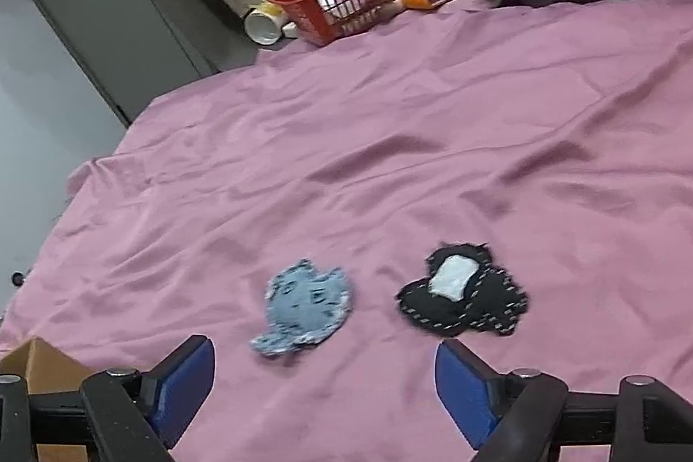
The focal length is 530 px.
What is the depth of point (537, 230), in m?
0.281
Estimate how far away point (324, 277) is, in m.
0.319
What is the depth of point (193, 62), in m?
1.369
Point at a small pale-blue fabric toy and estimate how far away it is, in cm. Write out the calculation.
Position in the image: (305, 309)
Edge pixels: (293, 354), (318, 267)
Apparent size = √((318 - 293)² + (354 - 267)²) = 91 px
Actual size ≈ 5.7 cm
Depth = focal length × actual size / apparent size = 530 × 5.7 / 91 = 33.2 cm
